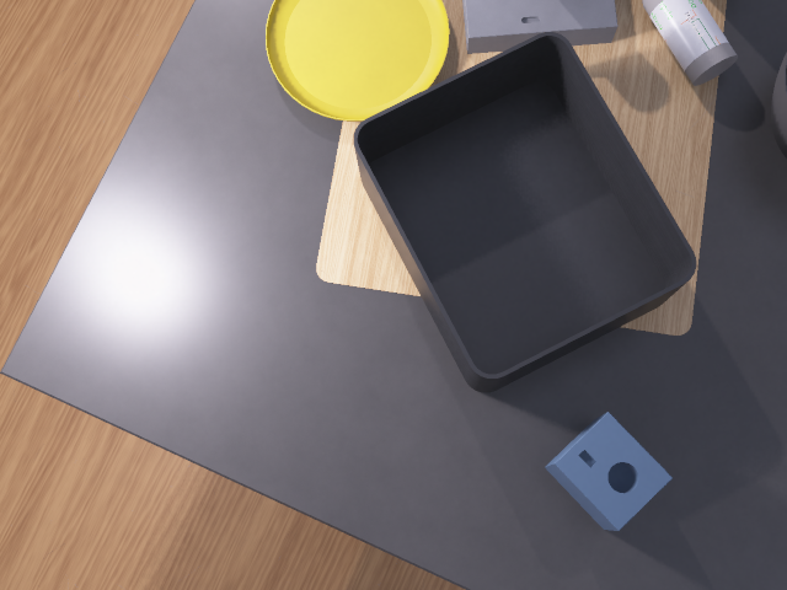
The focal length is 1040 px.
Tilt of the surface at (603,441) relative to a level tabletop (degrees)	0°
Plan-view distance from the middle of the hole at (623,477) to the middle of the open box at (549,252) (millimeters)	246 mm
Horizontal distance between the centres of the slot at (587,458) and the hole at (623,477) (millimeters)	33 mm
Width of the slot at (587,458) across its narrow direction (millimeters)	7 mm
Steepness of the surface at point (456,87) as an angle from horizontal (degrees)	90°
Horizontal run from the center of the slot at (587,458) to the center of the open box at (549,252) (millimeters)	223 mm
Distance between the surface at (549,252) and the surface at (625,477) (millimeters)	223 mm
